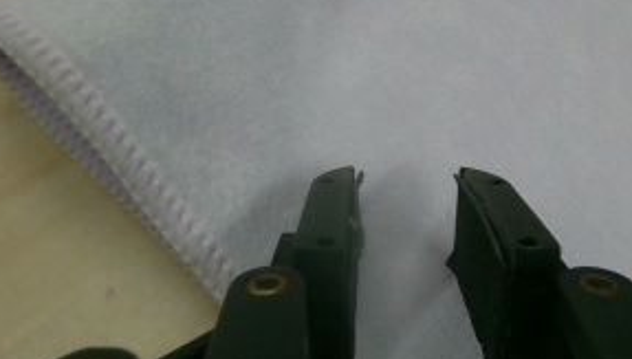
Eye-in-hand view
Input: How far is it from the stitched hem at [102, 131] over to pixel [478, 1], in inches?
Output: The distance is about 5.3in.
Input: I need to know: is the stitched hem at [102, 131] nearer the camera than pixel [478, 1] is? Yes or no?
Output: yes
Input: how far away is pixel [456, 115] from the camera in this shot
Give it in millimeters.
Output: Estimated at 131mm.
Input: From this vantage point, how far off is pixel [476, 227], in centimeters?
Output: About 8.3cm from the camera.
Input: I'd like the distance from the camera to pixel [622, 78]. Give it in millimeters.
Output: 167mm from the camera.
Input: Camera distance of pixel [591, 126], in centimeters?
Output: Approximately 15.2cm.
